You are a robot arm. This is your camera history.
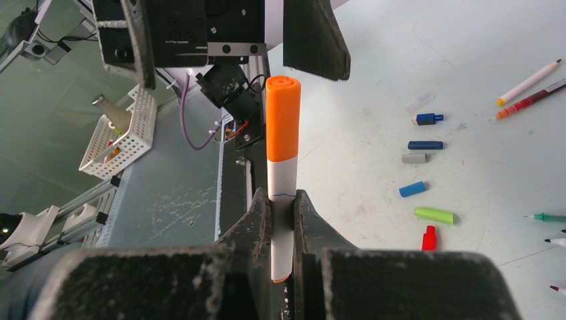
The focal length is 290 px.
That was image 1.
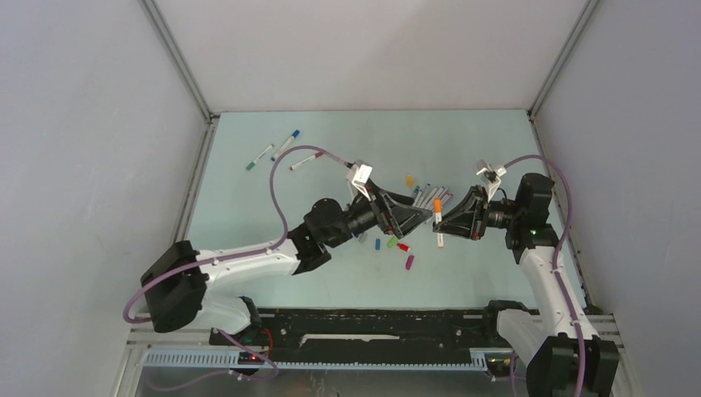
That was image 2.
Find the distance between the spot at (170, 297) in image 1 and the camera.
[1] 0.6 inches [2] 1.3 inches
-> [2] 1.3 inches
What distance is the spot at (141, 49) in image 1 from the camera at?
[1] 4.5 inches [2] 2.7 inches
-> [1] 4.5 inches
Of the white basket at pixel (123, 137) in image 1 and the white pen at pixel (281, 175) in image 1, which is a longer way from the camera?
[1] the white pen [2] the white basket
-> [2] the white basket
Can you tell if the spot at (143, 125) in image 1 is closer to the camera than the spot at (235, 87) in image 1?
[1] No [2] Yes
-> [1] No
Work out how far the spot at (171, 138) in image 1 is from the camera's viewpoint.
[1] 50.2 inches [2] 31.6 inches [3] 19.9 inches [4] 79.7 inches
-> [2] 31.6 inches
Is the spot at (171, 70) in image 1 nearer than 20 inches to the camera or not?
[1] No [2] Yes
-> [1] No
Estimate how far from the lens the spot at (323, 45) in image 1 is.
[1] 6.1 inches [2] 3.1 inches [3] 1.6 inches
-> [1] 6.1 inches
